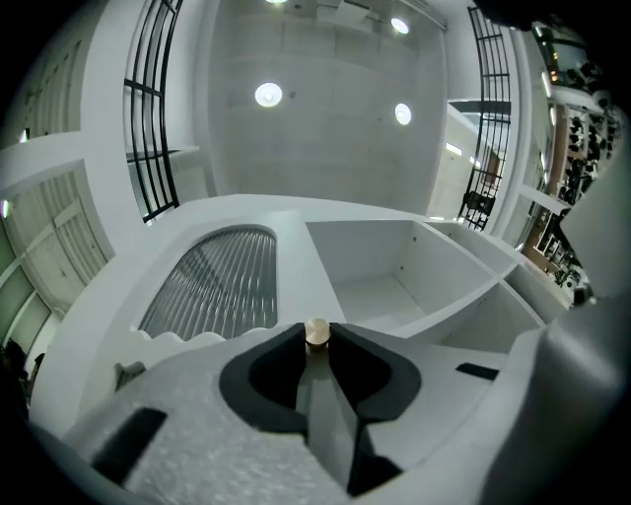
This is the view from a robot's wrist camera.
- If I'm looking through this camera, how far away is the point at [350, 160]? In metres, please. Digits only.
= 3.89
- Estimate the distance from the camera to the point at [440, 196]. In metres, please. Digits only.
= 4.30
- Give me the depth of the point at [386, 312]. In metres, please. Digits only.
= 0.44
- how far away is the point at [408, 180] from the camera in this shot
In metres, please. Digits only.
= 4.07
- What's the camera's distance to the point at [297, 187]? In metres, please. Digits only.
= 4.17
